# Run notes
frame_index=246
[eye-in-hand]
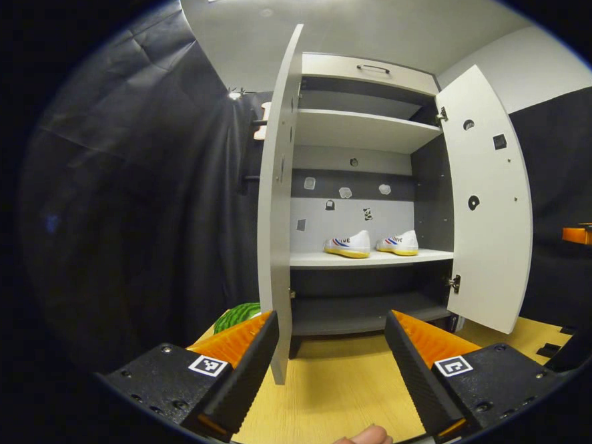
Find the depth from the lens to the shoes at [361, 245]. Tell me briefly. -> Close to 48.7 cm.
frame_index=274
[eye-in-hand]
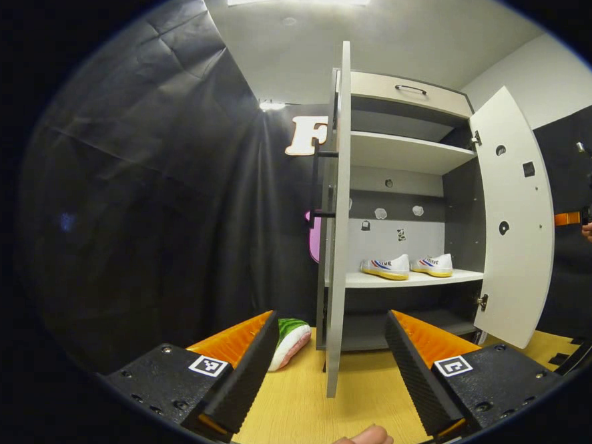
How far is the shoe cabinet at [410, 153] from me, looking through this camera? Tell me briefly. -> 59.5 cm or so.
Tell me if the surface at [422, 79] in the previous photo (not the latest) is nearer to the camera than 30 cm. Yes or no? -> no
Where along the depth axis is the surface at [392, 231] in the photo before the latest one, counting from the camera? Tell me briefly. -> 74.0 cm, roughly.
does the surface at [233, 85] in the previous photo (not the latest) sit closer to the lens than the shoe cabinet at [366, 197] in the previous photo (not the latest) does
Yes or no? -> no
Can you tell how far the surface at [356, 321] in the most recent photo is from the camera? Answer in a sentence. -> I'd estimate 58.1 cm.
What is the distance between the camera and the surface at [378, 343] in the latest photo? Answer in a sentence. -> It's roughly 41.8 cm from the lens.
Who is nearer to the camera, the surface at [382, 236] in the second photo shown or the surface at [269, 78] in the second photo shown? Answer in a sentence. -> The surface at [382, 236] in the second photo shown is the nearer one.
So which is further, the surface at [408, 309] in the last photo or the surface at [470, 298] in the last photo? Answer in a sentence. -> The more distant is the surface at [408, 309] in the last photo.
